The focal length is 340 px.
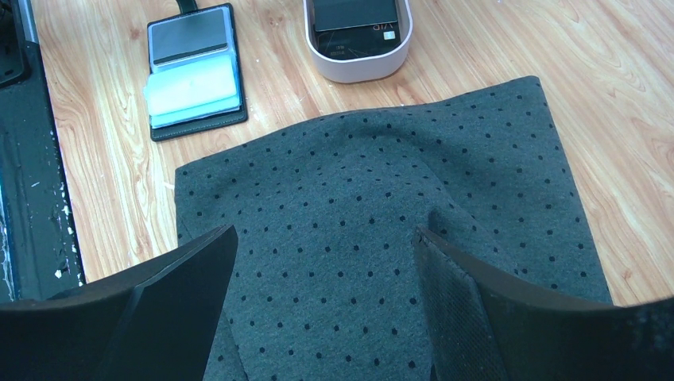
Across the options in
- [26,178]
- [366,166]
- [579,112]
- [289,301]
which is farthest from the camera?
[26,178]

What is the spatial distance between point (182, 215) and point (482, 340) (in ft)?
0.97

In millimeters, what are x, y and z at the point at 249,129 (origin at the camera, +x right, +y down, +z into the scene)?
(-86, -61, 354)

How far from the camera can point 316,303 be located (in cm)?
25.1

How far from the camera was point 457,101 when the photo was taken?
32.7 cm

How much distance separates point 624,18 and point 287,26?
351mm

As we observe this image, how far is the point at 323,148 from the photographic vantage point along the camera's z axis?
0.33 m

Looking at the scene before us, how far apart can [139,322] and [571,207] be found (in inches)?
12.06

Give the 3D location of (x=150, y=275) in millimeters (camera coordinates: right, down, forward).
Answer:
(-48, 23, 90)

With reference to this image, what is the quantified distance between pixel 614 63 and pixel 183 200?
0.44 meters

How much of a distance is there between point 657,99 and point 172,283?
16.89 inches

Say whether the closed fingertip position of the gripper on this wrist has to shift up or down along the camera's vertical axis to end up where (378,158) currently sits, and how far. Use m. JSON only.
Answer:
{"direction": "up", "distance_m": 0.046}

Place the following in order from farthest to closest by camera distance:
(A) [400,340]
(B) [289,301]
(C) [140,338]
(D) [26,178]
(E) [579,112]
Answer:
(D) [26,178]
(E) [579,112]
(B) [289,301]
(A) [400,340]
(C) [140,338]

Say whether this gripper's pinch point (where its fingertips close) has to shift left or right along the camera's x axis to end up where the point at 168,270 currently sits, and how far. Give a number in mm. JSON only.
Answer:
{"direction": "left", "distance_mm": 40}

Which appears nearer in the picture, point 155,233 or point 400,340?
point 400,340

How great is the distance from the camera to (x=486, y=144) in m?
0.29

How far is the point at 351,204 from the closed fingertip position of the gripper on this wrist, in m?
0.12

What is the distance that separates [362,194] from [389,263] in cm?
5.6

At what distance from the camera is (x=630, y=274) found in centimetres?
28.0

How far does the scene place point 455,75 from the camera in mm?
347

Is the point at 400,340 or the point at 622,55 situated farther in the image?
the point at 622,55

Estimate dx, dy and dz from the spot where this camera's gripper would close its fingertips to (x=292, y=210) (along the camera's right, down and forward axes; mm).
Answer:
(-28, -1, 132)

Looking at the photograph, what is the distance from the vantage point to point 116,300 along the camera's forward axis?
7.1 cm

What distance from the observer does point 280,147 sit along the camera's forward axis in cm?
34.0

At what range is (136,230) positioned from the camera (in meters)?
0.34

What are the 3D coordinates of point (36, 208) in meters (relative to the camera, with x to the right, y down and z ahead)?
(-0.310, 0.021, 0.353)

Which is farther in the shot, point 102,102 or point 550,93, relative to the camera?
point 102,102
